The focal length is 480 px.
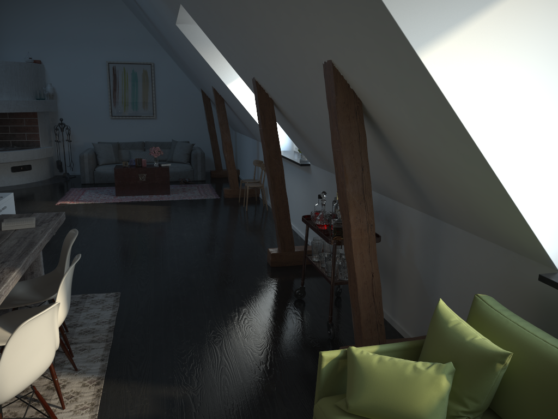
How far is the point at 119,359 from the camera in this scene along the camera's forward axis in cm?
316

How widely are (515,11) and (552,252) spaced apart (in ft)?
3.31

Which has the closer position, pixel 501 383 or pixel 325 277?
pixel 501 383

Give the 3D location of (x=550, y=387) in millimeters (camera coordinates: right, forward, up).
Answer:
(945, 1684, -618)

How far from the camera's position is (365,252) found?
2781 mm

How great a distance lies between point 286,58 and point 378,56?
126 cm

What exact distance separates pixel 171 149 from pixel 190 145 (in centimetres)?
41

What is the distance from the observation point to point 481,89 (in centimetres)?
183

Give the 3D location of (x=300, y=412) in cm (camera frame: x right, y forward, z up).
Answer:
(12, 264, -111)

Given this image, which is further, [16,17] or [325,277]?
[16,17]

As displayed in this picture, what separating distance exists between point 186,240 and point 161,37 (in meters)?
5.00

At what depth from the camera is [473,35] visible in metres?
1.77

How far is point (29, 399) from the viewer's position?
2.72 meters

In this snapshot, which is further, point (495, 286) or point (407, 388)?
point (495, 286)

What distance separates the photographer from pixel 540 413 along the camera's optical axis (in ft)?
5.57

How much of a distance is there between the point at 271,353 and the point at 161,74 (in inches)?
341

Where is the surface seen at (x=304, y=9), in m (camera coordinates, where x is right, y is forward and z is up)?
(0.12, 2.28, 0.94)

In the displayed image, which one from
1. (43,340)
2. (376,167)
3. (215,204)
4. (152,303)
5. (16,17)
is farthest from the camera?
(16,17)

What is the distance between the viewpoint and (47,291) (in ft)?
10.5

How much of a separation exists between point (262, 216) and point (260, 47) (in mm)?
3775

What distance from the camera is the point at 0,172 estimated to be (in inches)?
359

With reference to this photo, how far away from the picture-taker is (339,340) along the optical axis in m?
3.44

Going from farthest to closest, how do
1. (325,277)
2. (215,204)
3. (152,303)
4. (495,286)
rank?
(215,204), (152,303), (325,277), (495,286)
